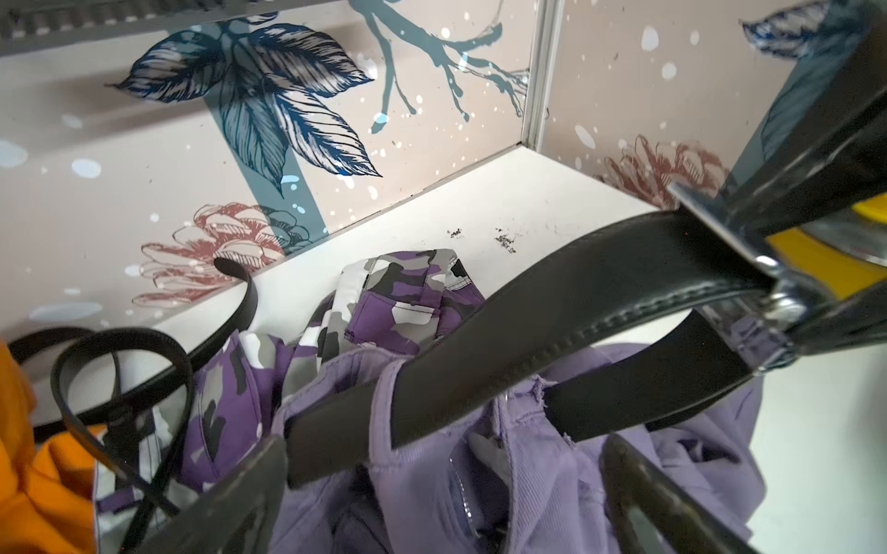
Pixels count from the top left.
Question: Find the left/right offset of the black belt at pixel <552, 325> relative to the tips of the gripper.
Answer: right by 3.5 cm

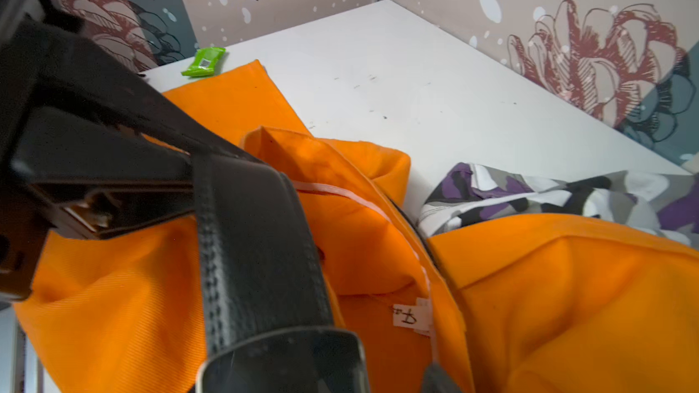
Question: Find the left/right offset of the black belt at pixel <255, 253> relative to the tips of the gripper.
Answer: left by 2.0 cm

